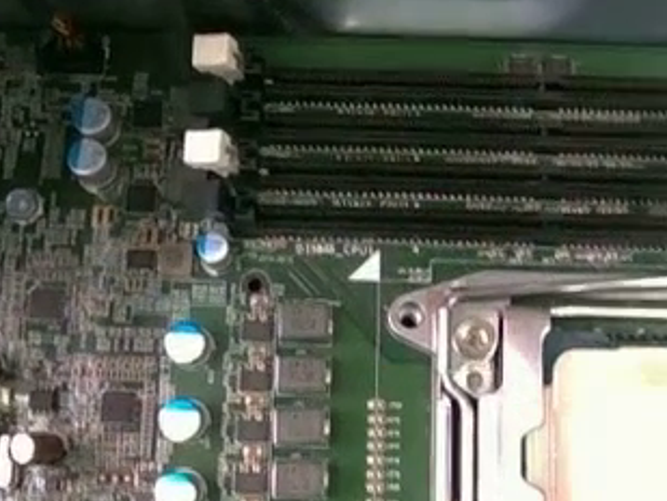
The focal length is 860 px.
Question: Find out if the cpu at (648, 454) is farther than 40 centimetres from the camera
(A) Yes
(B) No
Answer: B

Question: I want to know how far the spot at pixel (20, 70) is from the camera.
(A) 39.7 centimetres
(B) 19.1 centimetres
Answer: B

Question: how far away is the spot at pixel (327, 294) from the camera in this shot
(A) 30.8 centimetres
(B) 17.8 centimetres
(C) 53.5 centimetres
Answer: B

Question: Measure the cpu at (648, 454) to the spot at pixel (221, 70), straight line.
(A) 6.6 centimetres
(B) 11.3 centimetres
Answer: B

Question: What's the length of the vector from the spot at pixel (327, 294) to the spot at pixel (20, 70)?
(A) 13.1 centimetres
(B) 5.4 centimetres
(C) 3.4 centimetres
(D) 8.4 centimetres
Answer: D

